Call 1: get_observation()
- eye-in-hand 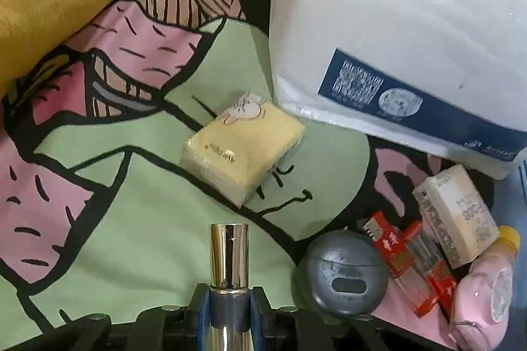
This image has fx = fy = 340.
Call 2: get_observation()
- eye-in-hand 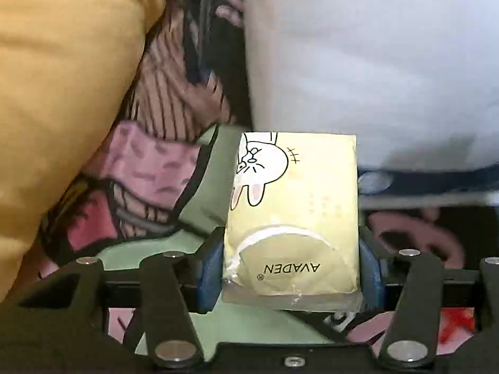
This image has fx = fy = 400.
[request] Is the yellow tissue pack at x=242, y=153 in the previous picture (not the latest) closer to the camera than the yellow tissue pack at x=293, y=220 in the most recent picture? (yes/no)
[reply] no
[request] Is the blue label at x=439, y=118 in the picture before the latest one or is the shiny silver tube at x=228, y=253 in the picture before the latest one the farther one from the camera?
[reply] the blue label
